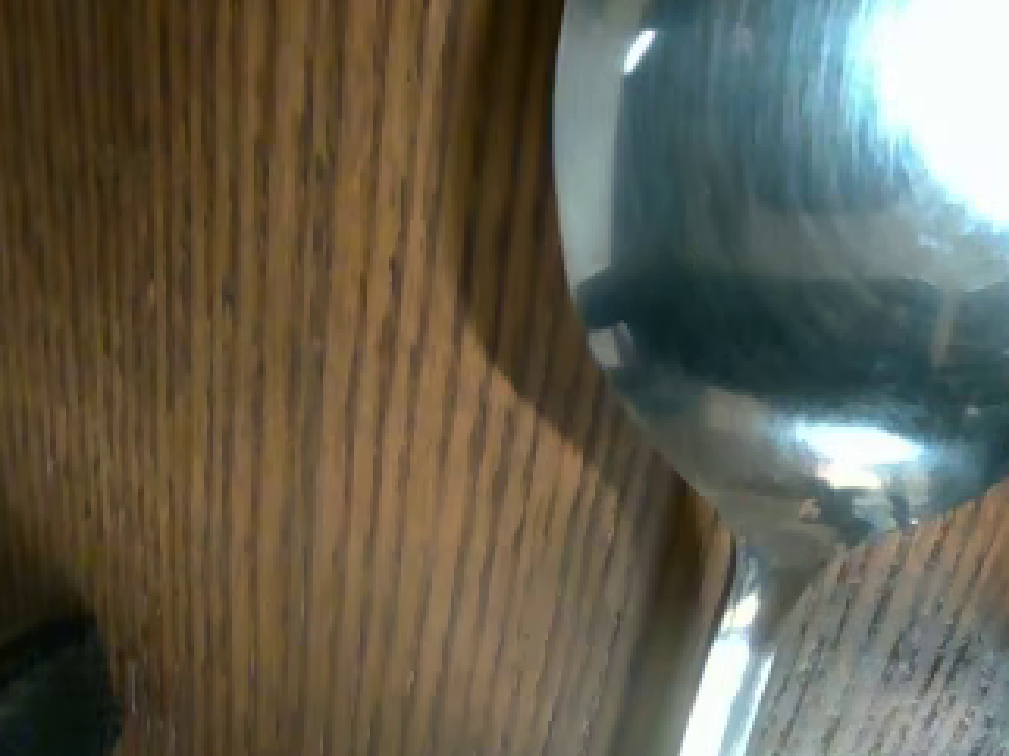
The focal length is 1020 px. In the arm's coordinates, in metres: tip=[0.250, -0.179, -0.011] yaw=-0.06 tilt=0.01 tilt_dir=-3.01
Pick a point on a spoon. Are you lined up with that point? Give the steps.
Spoon: at (900, 45)
Spot straight below the gripper: (587, 673)
Error right in the image ≈ 0.018 m
Error up in the image ≈ 0.060 m
Image right, in the arm's axes = (cos(yaw), sin(yaw)) = (cos(-0.06), sin(-0.06)) = (0.998, -0.060)
Image up, in the arm's axes = (-sin(yaw), cos(yaw)) = (0.060, 0.998)
Move = error right × image right + error up × image up = 0.018 × (0.998, -0.060) + 0.060 × (0.060, 0.998) = (0.022, 0.059) m
New position = tip + move = (0.250, -0.179) + (0.022, 0.059) = (0.272, -0.120) m
Distance to move = √(0.022² + 0.059²) = 0.063 m
Lined up (within 0.02 m)? 0.063 ≥ 0.02, so no
